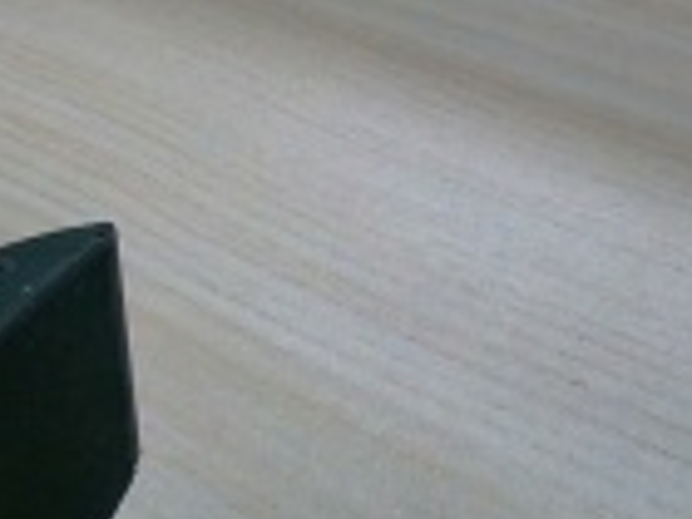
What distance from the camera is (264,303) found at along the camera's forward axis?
0.148 m

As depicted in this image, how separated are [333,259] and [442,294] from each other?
1.7 centimetres

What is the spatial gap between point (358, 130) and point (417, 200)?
0.058ft

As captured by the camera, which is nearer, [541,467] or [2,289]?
[2,289]

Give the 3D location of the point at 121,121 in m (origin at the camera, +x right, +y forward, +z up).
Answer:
(-0.034, 0.176, 0.022)

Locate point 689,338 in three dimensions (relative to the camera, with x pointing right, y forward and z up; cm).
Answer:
(4.2, 12.7, -1.0)

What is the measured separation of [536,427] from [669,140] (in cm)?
4.7

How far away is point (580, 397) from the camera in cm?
12.7

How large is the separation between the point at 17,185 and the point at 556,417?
9.3 cm

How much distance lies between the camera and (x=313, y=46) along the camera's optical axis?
0.176m

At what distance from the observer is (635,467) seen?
0.120m

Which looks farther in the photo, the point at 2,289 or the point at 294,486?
the point at 294,486

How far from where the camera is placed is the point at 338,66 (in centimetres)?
17.2

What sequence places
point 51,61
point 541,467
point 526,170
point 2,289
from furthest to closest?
point 51,61 > point 526,170 > point 541,467 > point 2,289

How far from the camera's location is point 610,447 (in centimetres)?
12.2

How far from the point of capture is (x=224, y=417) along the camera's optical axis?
0.139 m

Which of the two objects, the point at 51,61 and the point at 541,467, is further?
the point at 51,61

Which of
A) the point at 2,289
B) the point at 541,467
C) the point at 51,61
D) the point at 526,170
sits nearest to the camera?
the point at 2,289

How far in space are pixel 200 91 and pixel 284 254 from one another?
0.126 ft

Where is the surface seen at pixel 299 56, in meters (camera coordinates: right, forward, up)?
(-0.007, 0.175, 0.033)

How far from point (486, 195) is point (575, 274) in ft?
0.061

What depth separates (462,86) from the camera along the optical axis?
0.162 meters

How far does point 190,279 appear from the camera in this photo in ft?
0.504
